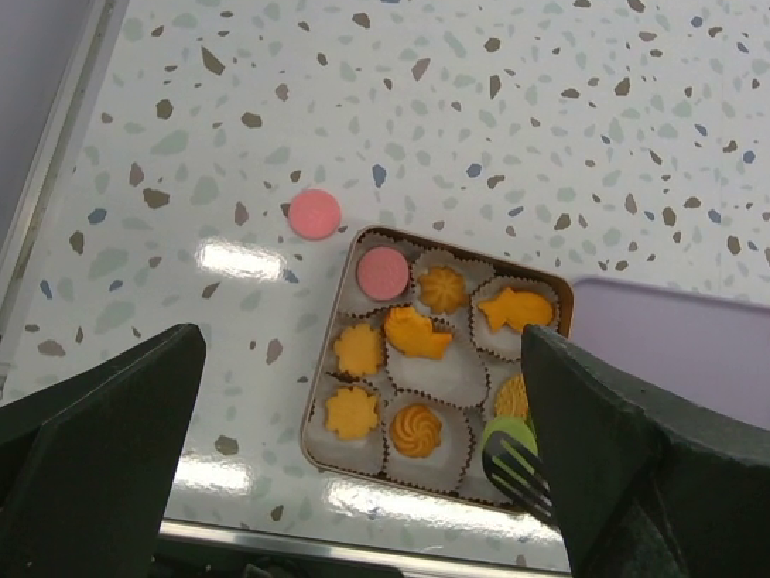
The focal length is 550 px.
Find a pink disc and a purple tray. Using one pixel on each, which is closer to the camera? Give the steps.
Pink disc: at (383, 270), depth ≈ 45.4 cm
Purple tray: at (712, 351), depth ≈ 50.0 cm
Comparison: 45.4 < 50.0
Answer: pink disc
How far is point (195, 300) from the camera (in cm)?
44.8
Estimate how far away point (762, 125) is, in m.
0.569
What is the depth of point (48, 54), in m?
0.484
